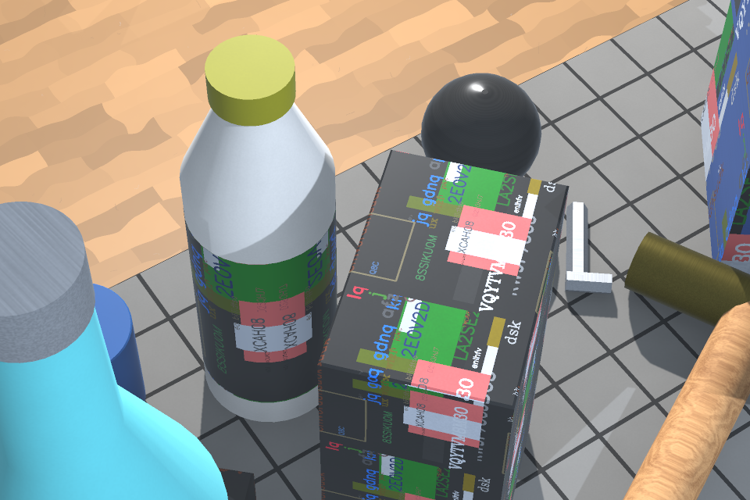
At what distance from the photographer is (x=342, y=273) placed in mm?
709

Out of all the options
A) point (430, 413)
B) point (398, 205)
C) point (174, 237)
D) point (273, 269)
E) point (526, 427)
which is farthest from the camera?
point (174, 237)

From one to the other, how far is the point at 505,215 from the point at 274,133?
84 mm

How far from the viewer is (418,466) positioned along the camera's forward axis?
524mm

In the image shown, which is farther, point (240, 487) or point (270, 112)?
point (240, 487)

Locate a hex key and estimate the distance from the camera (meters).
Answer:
(580, 255), 0.706 meters

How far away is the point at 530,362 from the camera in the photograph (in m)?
0.527

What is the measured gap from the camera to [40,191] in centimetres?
152.9

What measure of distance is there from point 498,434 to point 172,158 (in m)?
1.094

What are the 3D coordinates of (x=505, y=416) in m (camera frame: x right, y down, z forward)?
(0.039, 0.050, 0.488)

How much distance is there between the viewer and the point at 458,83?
71.2cm

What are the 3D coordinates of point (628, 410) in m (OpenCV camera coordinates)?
(0.105, 0.066, 0.667)

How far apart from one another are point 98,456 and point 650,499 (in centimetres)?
29.4

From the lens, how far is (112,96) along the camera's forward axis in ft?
5.266

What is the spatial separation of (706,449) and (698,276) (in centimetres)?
8.3

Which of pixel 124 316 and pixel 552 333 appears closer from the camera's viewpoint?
pixel 124 316

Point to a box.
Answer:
(439, 335)

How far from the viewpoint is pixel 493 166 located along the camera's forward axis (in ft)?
2.306

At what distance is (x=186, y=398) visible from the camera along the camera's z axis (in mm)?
669
